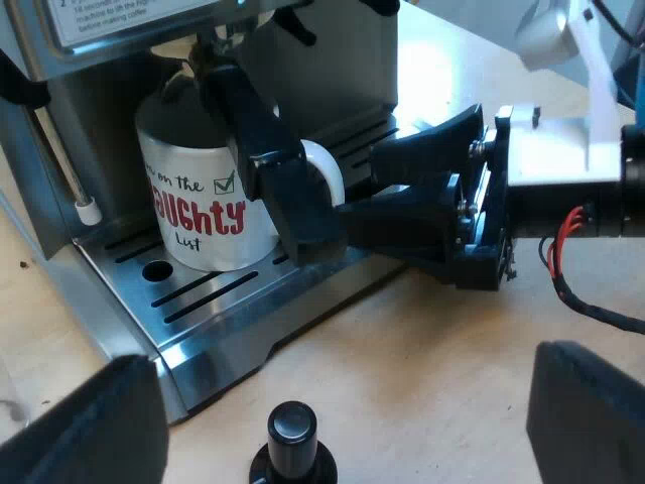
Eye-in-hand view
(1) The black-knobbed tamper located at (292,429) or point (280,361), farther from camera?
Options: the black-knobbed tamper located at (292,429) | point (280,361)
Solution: point (280,361)
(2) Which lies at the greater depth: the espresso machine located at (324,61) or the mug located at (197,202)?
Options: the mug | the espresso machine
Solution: the espresso machine
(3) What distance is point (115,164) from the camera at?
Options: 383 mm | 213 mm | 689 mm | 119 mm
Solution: 383 mm
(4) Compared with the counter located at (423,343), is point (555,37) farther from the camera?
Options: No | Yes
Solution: No
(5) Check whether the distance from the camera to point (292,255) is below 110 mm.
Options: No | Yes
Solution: No
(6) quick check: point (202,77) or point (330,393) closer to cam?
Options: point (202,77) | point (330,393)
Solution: point (202,77)
